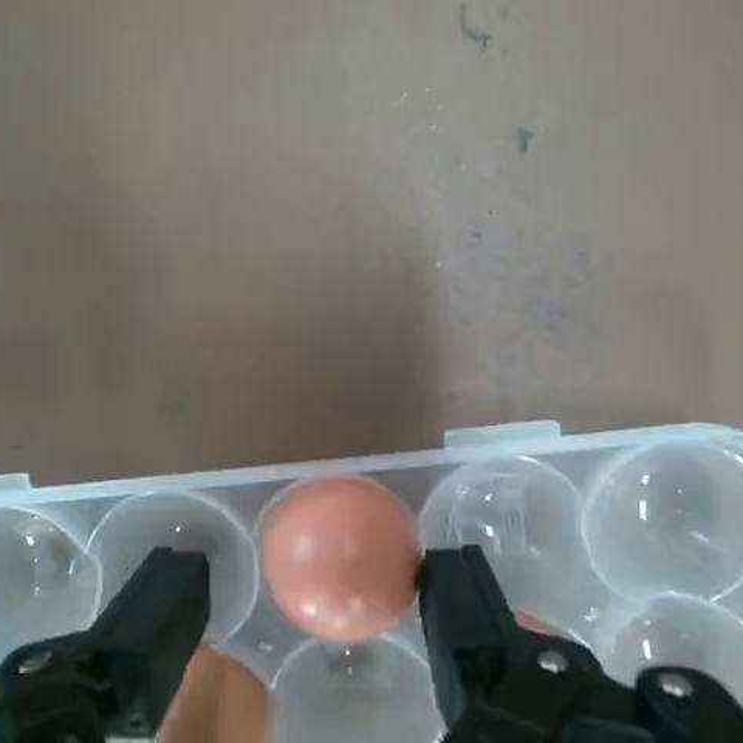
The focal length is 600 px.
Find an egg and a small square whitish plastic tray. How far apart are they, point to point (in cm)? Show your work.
Egg: pixel (339, 537), depth ≈ 14.9 cm
Small square whitish plastic tray: pixel (669, 545), depth ≈ 17.9 cm
Gap in the image plane ≈ 9.9 cm
Depth gap = 17.9 − 14.9 = 3.0 cm
Straight-line distance = √(gap in the image plane² + depth gap²) = √(9.9² + 3.0²) = 10.3 cm
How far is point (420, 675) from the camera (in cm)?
18.3
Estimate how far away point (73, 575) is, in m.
0.19
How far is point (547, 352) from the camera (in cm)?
18.8
